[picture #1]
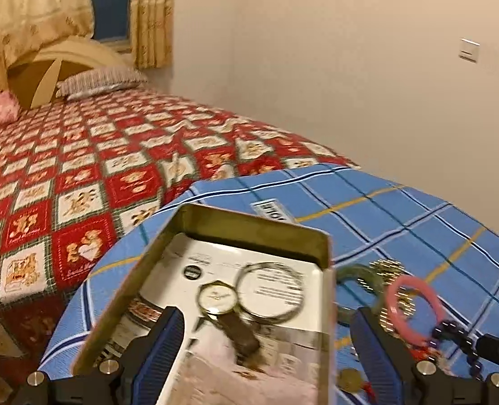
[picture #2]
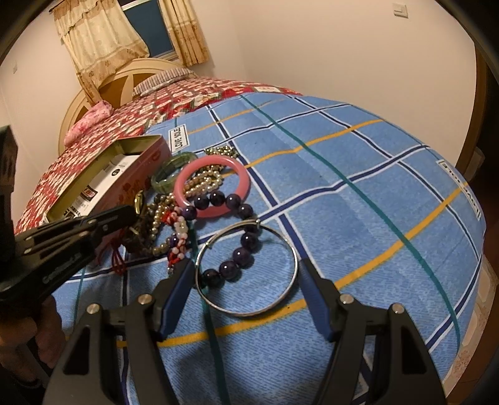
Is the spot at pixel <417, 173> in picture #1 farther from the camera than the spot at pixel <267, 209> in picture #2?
Yes
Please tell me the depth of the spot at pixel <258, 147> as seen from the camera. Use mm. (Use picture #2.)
234
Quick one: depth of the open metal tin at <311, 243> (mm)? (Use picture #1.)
262
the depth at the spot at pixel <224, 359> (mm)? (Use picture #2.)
93
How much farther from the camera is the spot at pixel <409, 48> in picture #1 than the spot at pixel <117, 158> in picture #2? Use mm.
717
